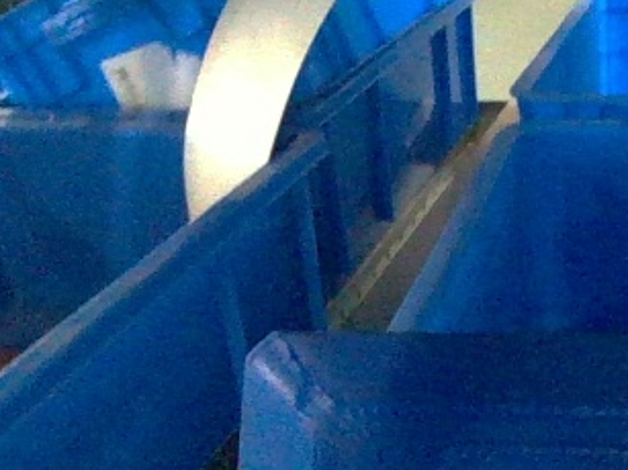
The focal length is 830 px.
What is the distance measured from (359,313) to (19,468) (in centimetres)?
33.3

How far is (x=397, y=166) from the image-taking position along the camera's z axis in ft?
2.565

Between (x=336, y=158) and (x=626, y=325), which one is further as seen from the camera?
(x=336, y=158)

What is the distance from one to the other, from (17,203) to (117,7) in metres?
0.189

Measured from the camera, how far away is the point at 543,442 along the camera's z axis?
0.061 metres

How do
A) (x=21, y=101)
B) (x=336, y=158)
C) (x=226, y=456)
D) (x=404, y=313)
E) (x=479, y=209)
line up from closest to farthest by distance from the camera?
1. (x=226, y=456)
2. (x=404, y=313)
3. (x=479, y=209)
4. (x=336, y=158)
5. (x=21, y=101)

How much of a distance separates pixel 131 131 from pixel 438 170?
34.9 centimetres

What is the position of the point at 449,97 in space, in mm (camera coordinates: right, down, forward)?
(147, -151, 888)

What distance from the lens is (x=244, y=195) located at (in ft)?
1.602

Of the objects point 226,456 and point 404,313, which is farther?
point 404,313

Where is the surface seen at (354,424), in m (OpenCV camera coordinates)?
(0.003, 0.014, 0.062)

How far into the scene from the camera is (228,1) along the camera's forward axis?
0.616 m

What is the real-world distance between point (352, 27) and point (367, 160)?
0.113 meters

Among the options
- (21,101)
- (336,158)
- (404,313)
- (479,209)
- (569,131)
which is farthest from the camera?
(21,101)

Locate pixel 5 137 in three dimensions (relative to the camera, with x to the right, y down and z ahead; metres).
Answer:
(-0.245, -0.078, 0.698)

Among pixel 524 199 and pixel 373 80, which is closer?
pixel 524 199

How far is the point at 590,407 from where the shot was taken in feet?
0.200

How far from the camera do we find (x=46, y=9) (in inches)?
26.55

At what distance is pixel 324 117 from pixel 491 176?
0.605 feet

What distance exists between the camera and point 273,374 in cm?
6.6

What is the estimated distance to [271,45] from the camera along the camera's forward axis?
53.9 cm

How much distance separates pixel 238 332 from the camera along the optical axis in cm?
50.0
